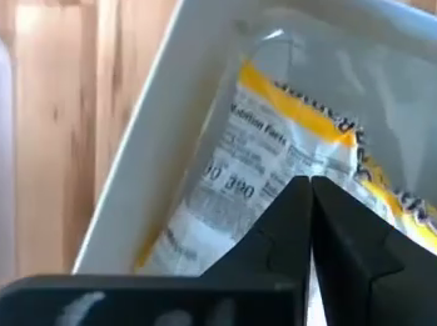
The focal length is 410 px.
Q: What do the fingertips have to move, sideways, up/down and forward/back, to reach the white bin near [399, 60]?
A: Should be 5.1 centimeters right, 1.7 centimeters up and 10.7 centimeters forward.
